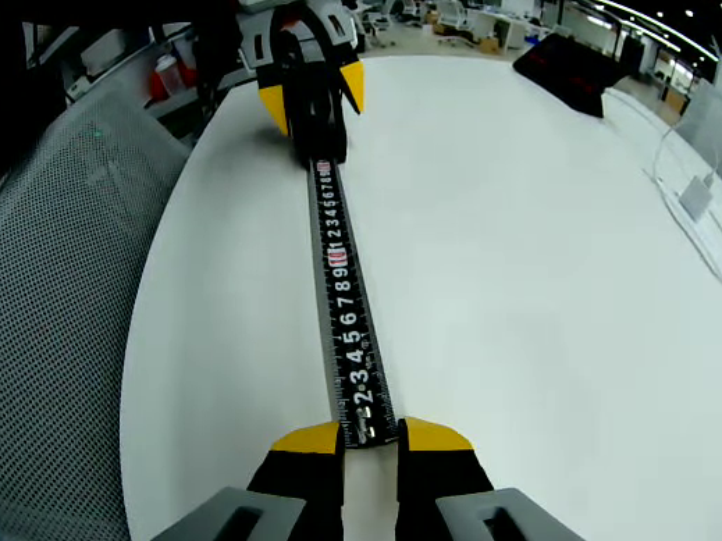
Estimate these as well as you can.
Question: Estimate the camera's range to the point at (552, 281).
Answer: 0.155 m

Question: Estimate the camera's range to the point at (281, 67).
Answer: 0.215 m

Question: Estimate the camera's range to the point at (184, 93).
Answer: 0.906 m

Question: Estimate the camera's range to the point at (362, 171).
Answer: 0.236 m

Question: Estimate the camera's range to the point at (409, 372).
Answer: 0.137 m

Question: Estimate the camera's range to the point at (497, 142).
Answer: 0.248 m

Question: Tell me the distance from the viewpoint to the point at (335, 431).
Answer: 0.089 m

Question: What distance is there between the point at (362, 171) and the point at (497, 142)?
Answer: 0.140 m

